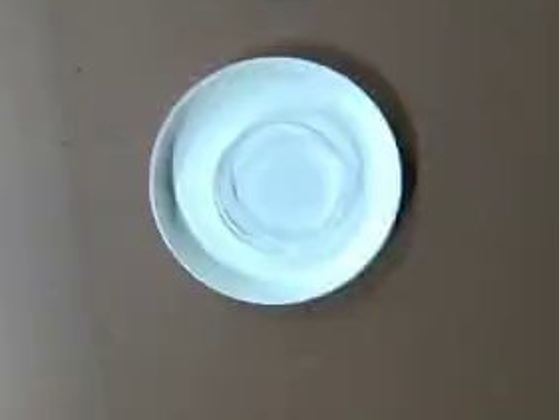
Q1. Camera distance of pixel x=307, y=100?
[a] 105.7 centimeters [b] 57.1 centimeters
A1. b

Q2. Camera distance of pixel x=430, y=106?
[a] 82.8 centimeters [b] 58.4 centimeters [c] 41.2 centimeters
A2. b

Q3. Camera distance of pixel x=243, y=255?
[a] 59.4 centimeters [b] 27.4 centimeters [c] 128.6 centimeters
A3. a

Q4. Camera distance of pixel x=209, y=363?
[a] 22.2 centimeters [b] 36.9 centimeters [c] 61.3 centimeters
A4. c

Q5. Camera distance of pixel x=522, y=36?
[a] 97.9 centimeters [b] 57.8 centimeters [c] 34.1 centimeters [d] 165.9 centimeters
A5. b

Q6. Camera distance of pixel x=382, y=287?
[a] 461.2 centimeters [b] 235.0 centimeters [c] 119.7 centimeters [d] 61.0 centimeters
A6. d

